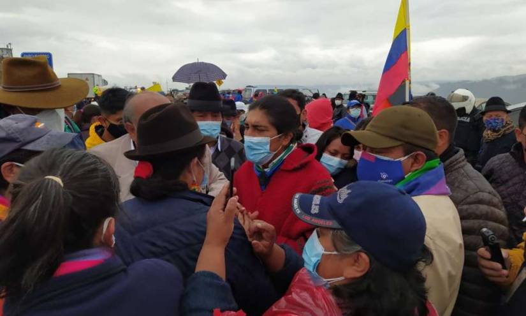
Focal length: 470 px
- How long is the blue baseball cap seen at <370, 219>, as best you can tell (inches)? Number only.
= 11.1
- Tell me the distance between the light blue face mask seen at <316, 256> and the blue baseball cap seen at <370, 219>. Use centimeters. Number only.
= 17.0
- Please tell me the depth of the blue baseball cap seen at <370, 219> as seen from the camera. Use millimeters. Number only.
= 979
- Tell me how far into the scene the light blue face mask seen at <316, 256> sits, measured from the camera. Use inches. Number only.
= 42.4
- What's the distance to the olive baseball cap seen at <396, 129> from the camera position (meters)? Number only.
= 1.435
